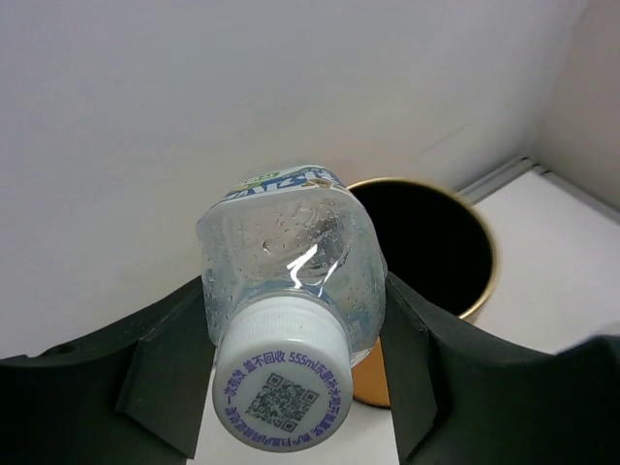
Along the camera's viewing axis, pixel <316, 403> is 3.6 inches out.
Of the two, pixel <361, 45> and pixel <356, 210>, the one nearest the camera is pixel <356, 210>.
Taking pixel <19, 66> as the reference, pixel <588, 145> is farther away by 19.4 inches.
Looking at pixel <163, 183> and pixel <454, 340>, the one further back is pixel <163, 183>.
